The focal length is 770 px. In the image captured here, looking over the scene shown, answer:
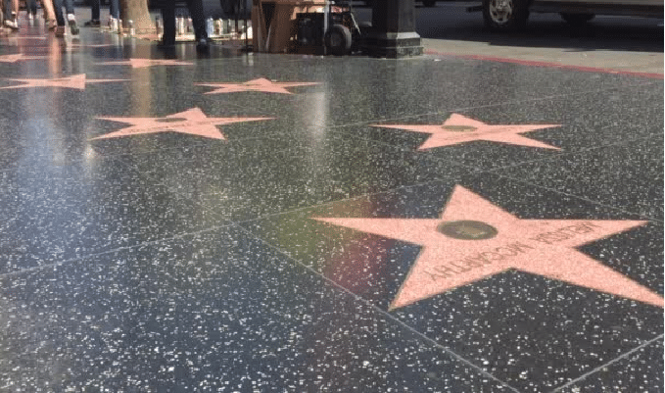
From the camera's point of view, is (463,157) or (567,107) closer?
(463,157)

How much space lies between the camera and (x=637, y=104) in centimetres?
601

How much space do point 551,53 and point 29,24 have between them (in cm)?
1115

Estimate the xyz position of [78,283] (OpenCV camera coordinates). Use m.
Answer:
(-0.81, 0.28, 2.46)

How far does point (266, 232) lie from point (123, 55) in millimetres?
7594

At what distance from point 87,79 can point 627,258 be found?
587 centimetres

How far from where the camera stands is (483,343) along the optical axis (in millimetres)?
2092

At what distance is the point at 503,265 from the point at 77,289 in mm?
1388

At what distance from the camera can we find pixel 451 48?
37.9 feet

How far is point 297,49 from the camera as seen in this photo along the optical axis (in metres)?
10.0

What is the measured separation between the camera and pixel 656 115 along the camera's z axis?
218 inches

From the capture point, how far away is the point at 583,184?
363 centimetres

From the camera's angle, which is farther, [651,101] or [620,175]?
[651,101]

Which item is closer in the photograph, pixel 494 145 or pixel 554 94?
pixel 494 145

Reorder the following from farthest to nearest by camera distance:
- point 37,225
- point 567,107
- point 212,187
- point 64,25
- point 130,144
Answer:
point 64,25
point 567,107
point 130,144
point 212,187
point 37,225

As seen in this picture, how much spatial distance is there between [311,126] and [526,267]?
265cm

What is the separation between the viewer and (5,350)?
80.1 inches

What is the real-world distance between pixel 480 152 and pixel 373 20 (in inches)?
224

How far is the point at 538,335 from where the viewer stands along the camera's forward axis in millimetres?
2135

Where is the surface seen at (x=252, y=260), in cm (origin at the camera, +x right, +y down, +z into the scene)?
(-28, 22, 267)

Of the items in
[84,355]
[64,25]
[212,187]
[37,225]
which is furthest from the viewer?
[64,25]

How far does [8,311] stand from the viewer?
227cm

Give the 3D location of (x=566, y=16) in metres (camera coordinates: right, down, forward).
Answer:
(4.78, -3.68, 15.78)
